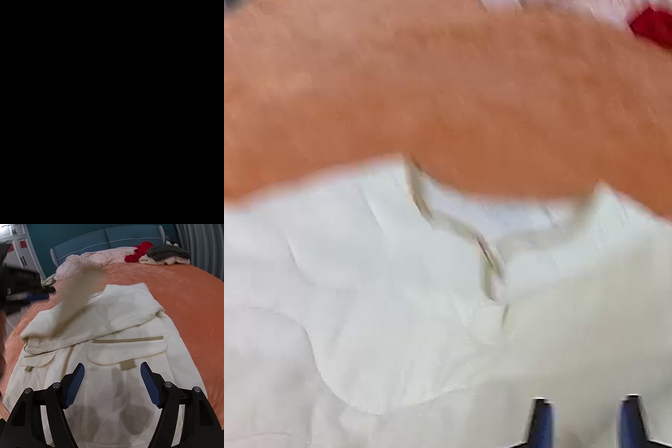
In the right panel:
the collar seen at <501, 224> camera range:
387 mm
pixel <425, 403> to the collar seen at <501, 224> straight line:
177 mm
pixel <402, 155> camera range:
486 mm
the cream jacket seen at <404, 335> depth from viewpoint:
290 mm
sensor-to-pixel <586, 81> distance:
707 mm
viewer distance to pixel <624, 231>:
369 mm
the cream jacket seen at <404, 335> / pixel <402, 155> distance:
242 mm
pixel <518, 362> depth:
278 mm
